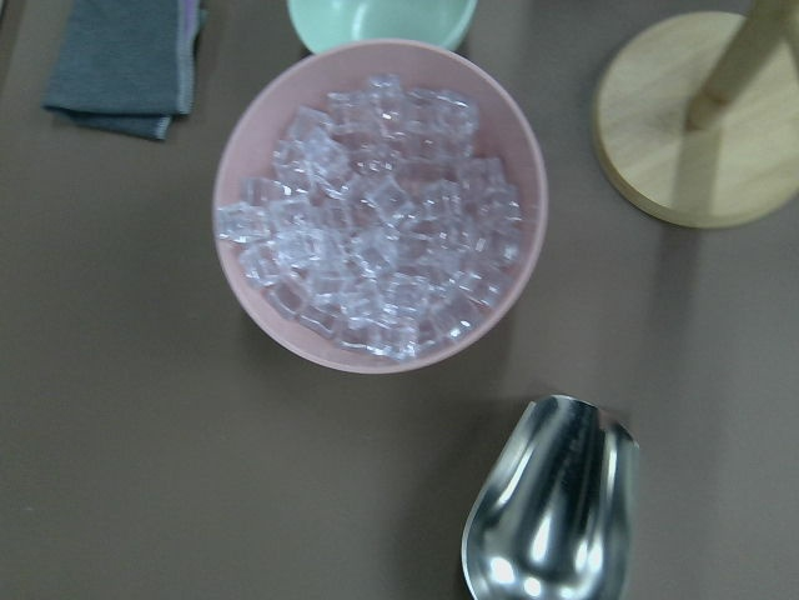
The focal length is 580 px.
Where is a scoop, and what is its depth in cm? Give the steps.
Pixel: (547, 524)
Edges: (479, 494), (631, 506)
Apparent span = sqrt((631 - 479)^2 + (506 - 494)^2) = 152 px
Physical span: about 9.4 cm
Depth = focal length * physical span / apparent span = 580 * 9.4 / 152 = 35.9 cm
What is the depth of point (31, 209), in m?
0.496
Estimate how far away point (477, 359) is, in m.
0.407
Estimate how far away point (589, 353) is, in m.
0.394
